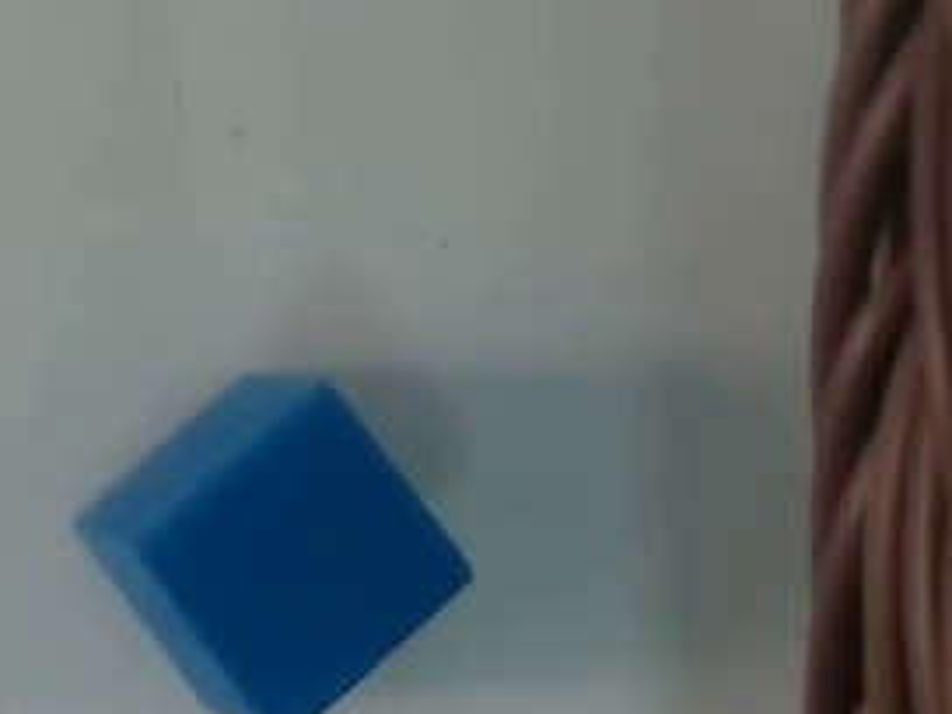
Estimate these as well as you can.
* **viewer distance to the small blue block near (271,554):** 24.2 centimeters
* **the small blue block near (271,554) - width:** 3.5 centimeters
